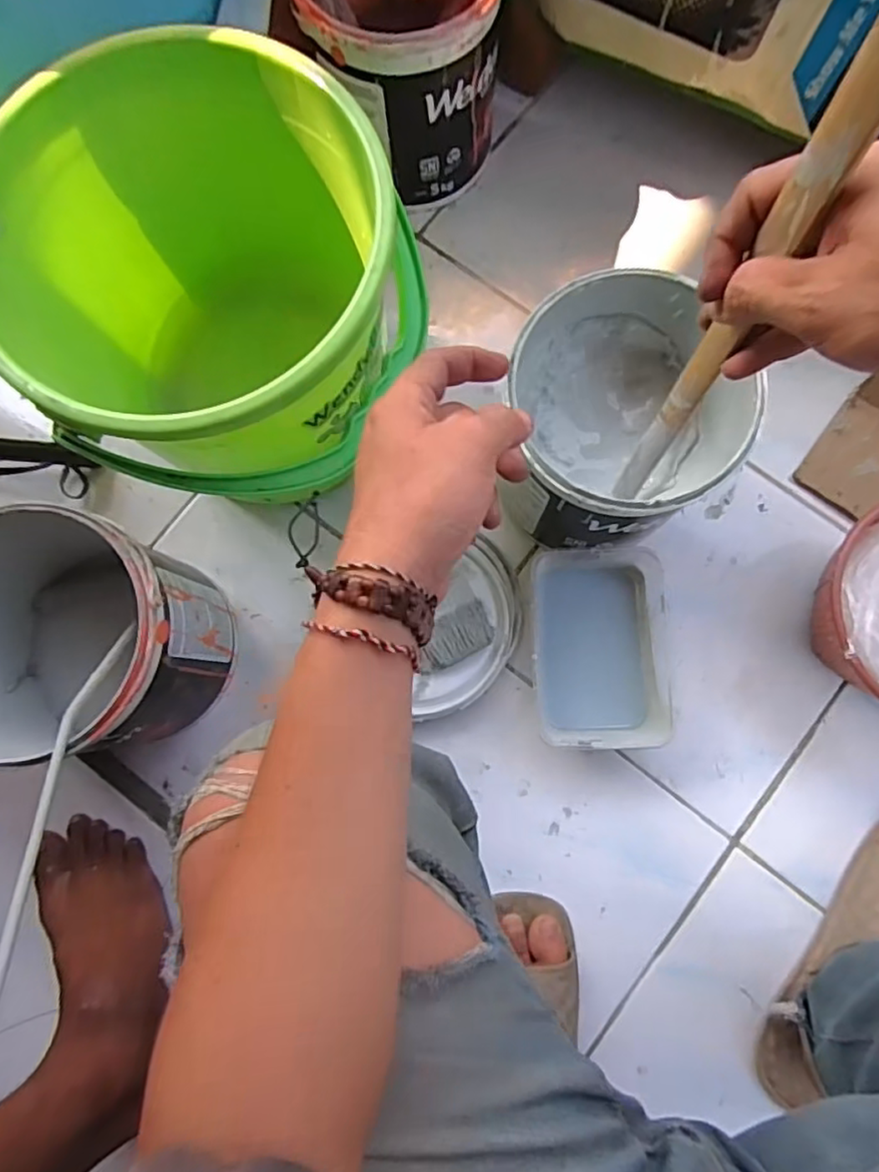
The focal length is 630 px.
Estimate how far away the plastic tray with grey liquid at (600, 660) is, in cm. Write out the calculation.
Opposite edges: (600, 549), (600, 750)
Physical span ≈ 17.9 cm
Apparent span = 750 − 549 = 201 px
Distance from the camera = focal length × physical span / apparent span = 630 × 17.9 / 201 = 56.1 cm
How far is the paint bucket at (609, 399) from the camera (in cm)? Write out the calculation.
Opposite edges: (618, 269), (618, 543)
Physical span ≈ 22.3 cm
Apparent span = 543 − 269 = 274 px
Distance from the camera = focal length × physical span / apparent span = 630 × 22.3 / 274 = 51.3 cm
